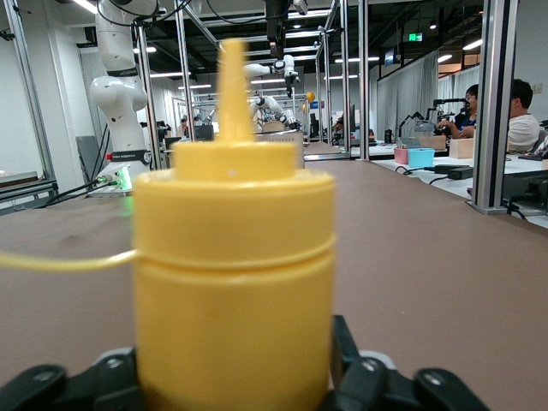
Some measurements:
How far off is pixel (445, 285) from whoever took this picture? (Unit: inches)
That's 14.4 in.
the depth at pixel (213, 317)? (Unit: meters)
The depth is 0.090 m.
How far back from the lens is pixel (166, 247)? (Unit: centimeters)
I'd estimate 8.9 cm.
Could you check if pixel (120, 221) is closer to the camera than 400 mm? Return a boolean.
false
